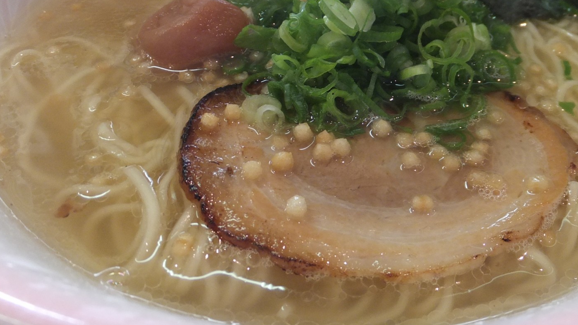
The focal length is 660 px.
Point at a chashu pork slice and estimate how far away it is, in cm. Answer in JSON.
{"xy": [377, 194], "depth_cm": 14.4}
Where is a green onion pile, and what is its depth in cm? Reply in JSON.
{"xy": [372, 32], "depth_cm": 15.6}
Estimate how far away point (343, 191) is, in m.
0.144
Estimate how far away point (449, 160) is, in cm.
14.9
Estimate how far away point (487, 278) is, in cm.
13.4
